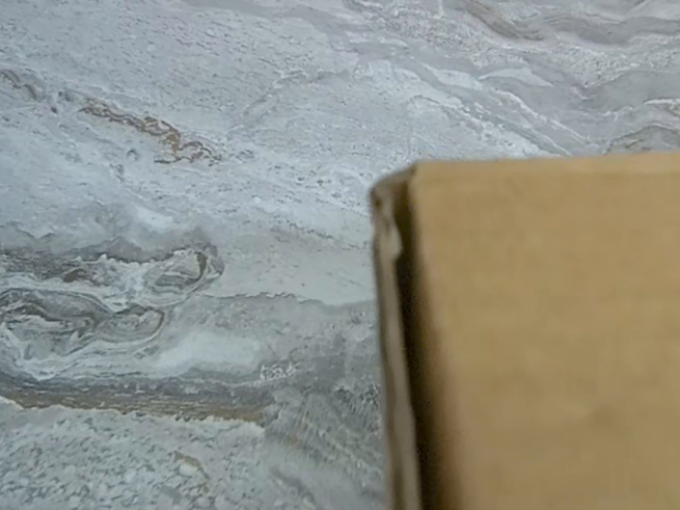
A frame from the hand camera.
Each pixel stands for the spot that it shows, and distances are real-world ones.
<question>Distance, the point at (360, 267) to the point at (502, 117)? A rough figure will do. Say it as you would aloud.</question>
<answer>Eleven centimetres</answer>
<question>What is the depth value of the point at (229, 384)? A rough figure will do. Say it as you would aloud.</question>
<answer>Twenty-four centimetres</answer>
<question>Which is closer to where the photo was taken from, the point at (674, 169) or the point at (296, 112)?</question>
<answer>The point at (674, 169)</answer>
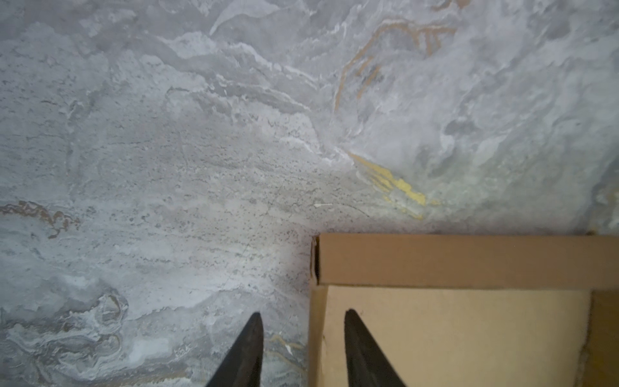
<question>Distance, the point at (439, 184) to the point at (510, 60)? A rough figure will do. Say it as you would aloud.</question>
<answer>Six centimetres</answer>
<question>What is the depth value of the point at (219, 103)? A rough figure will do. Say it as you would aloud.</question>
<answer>Twelve centimetres</answer>
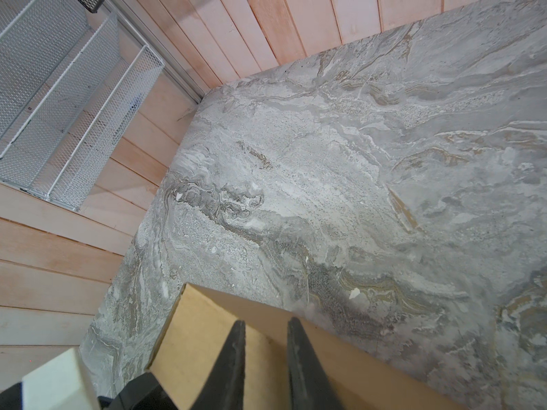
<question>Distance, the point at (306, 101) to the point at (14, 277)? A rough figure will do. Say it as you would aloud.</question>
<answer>Sixty-three centimetres</answer>
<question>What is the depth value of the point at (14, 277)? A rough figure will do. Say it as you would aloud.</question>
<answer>Forty-two centimetres</answer>
